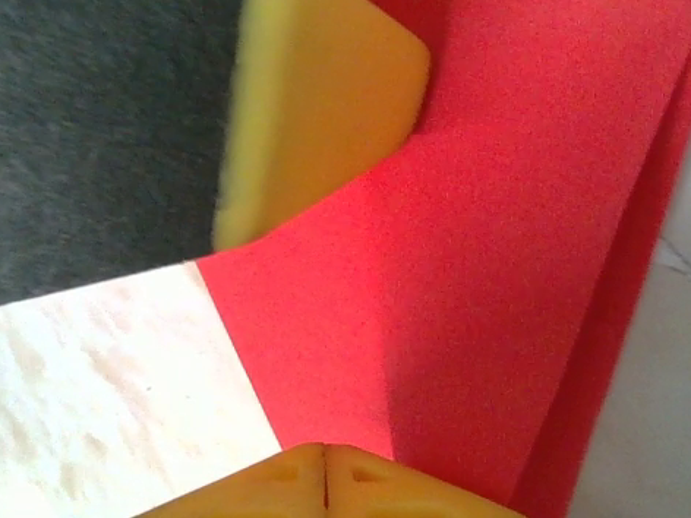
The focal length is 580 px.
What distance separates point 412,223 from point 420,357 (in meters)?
0.023

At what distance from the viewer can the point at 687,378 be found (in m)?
0.077

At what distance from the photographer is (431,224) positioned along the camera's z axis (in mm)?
93

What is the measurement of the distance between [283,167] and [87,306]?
11.9 centimetres

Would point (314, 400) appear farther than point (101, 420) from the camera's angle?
No

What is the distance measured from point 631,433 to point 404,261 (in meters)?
0.042

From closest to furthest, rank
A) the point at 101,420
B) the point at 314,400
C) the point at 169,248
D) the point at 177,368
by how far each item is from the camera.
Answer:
1. the point at 169,248
2. the point at 314,400
3. the point at 177,368
4. the point at 101,420

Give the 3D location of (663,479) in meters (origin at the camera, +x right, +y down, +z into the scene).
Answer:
(0.044, 0.031, 0.081)

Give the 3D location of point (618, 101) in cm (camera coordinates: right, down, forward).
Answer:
(3.4, -2.0, 7.4)

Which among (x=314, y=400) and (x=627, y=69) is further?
(x=314, y=400)

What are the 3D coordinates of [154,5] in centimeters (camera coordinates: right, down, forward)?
(-1.8, -2.4, 5.3)

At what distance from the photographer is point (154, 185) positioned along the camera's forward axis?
0.203 feet

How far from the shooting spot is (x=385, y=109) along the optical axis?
80mm

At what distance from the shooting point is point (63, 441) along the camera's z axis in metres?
0.188

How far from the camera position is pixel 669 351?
3.05 inches

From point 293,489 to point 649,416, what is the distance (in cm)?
5.0

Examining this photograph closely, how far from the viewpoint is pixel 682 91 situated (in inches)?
2.75

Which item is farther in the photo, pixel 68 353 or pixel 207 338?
pixel 68 353

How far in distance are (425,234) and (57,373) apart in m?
0.143

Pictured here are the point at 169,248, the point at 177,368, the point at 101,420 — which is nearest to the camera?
the point at 169,248

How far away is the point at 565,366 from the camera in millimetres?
85

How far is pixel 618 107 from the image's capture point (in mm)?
74

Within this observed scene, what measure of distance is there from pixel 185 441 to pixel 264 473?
0.246 ft
